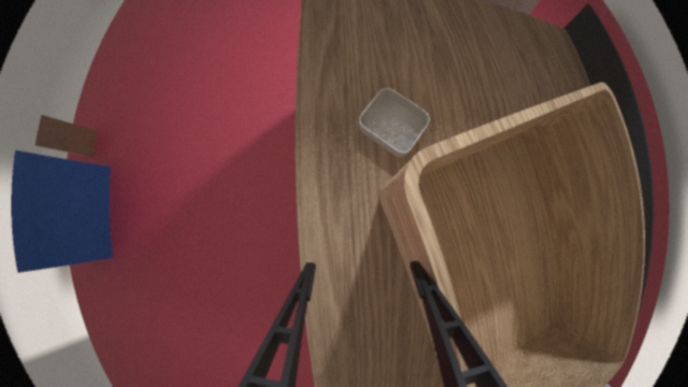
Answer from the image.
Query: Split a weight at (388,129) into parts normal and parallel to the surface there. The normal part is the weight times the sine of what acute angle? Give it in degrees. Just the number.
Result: 90
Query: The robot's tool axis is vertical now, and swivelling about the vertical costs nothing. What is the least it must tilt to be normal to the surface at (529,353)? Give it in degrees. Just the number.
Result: 90
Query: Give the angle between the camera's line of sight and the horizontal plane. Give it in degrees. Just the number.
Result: 84
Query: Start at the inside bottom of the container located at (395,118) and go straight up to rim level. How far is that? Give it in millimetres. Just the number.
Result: 25
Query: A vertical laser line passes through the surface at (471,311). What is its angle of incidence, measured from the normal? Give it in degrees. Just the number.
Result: 0
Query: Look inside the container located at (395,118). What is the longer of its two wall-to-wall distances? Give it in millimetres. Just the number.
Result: 81
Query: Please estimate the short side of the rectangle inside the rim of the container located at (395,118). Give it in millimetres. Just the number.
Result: 72
